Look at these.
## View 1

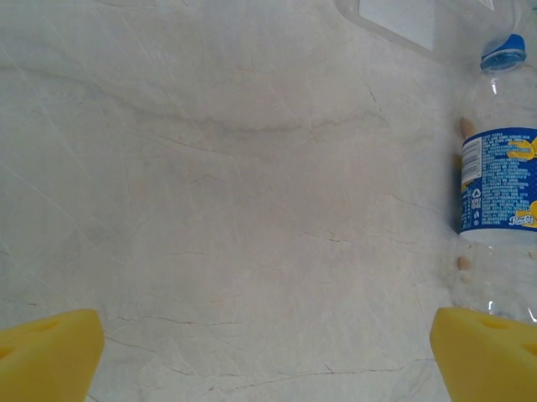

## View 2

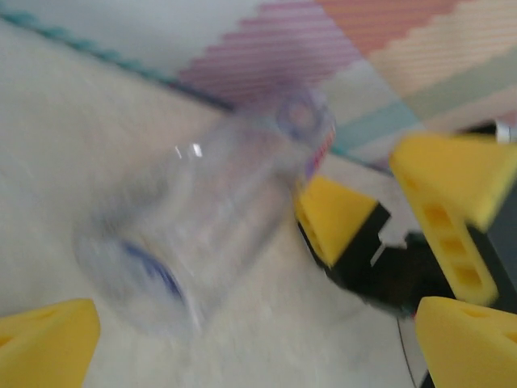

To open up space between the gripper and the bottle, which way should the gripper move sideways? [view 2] right
